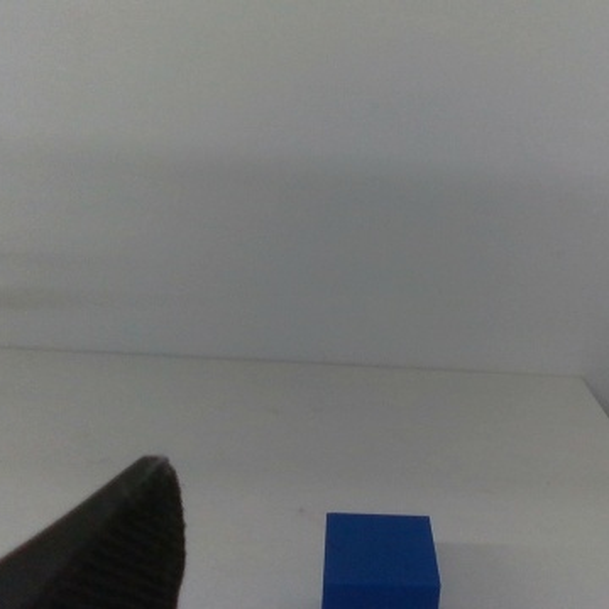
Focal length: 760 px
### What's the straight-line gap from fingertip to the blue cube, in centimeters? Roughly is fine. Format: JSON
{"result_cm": 23}

